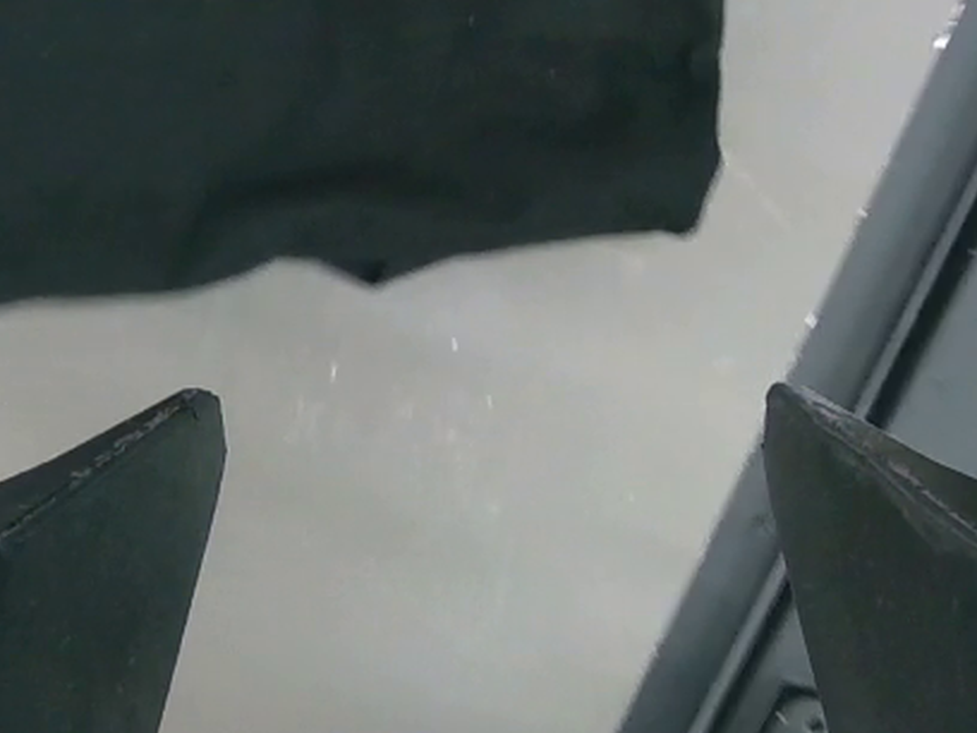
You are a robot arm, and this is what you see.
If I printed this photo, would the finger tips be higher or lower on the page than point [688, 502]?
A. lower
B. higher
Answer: B
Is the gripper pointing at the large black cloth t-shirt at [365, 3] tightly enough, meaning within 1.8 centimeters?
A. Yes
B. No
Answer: B
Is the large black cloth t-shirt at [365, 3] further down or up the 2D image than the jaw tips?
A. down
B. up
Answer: B
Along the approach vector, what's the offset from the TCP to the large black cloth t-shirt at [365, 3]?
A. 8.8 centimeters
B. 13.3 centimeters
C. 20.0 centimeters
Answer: B
